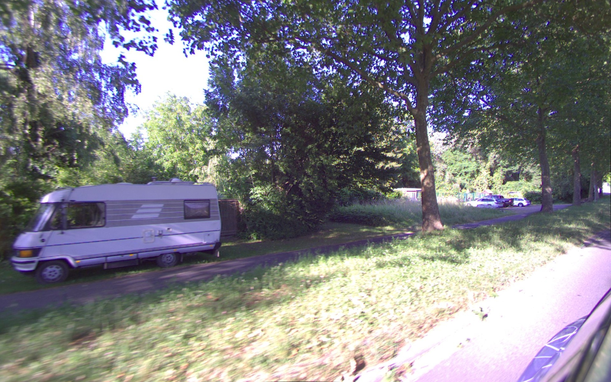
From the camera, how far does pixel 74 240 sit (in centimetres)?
853

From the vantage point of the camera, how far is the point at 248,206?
17315mm

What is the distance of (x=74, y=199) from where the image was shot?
8562mm

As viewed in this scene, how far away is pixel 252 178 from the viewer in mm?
17216

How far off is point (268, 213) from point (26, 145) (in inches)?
406

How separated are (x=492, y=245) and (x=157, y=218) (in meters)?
9.38

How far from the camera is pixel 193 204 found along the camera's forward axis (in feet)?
35.5

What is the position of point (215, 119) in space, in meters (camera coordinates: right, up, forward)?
(-5.23, 3.94, 19.14)

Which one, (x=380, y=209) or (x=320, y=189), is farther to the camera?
(x=380, y=209)

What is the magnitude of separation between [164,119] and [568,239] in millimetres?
46699

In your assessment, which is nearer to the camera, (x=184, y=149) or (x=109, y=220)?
(x=109, y=220)

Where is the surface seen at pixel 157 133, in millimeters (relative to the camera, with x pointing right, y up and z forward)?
(-20292, 7279, 44473)

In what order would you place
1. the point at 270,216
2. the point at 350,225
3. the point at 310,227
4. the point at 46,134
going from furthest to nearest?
the point at 350,225
the point at 310,227
the point at 270,216
the point at 46,134

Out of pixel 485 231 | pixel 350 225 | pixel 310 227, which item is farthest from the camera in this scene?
pixel 350 225

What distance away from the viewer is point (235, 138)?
18.5 meters

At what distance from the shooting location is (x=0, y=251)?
10.7m

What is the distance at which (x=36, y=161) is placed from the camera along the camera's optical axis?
40.4 feet

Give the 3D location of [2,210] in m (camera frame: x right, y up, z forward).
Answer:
(-9.79, -0.73, 10.35)

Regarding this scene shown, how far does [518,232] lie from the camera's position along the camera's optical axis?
994cm

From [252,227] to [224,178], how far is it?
2.97 metres

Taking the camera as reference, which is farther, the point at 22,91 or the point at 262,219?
the point at 262,219

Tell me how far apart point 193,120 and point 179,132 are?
4.81 metres

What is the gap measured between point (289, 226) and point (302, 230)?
993mm
